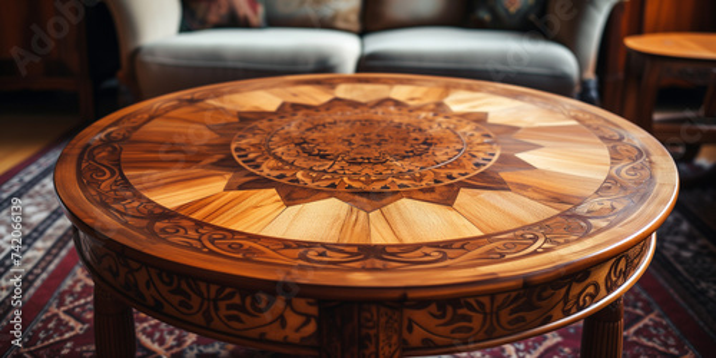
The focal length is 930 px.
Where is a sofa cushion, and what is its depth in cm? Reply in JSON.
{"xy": [241, 56], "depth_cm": 265.9}
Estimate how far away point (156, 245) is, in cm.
119.4
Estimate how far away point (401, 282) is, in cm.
112.2
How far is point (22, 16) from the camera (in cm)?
310.9
